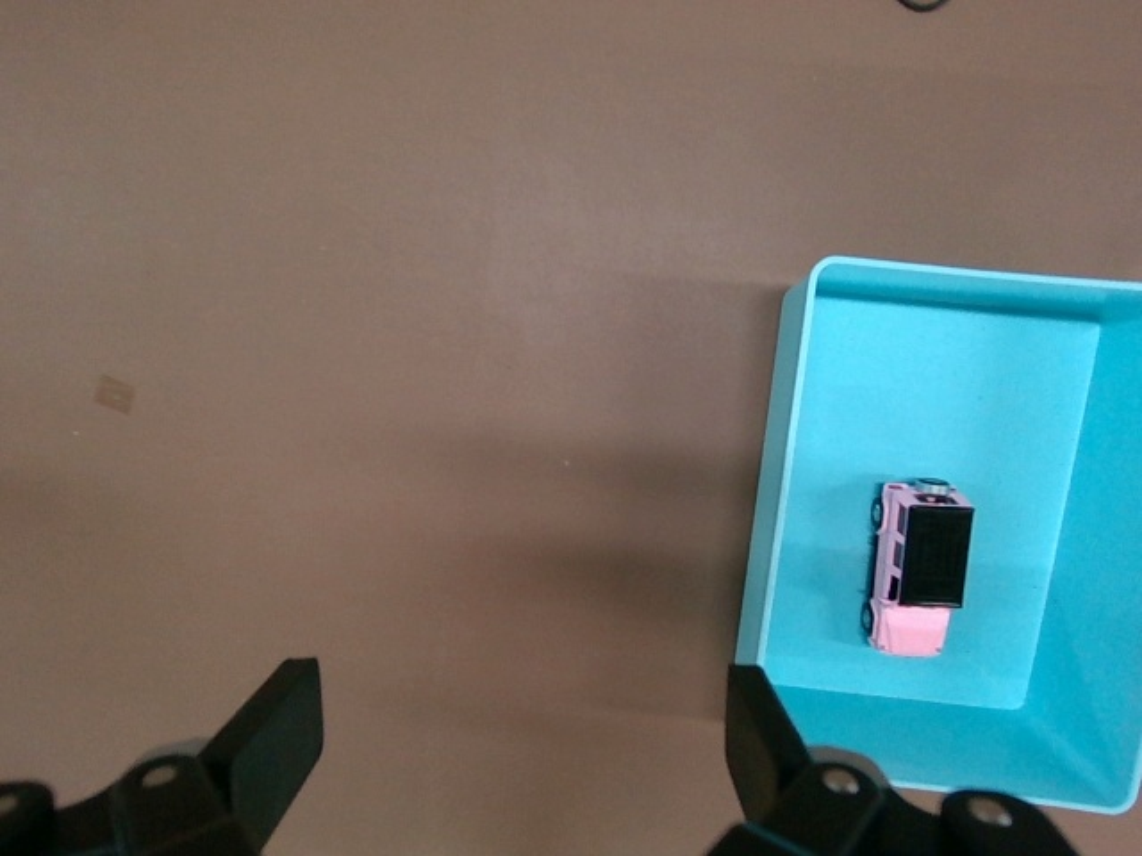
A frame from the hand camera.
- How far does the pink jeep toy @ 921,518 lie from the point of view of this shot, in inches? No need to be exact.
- 18in
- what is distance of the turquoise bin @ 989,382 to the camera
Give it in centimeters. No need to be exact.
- 49cm
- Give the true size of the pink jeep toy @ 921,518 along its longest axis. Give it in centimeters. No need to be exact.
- 13cm
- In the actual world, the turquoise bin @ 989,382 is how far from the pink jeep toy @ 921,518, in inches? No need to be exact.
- 5in
